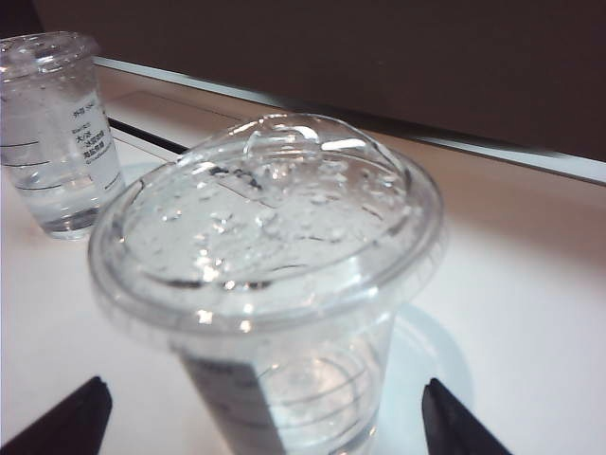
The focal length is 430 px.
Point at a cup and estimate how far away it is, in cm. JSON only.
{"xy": [60, 156], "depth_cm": 28.2}
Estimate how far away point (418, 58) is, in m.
0.346
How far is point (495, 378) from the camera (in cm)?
19.0
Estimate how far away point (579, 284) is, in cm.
23.0
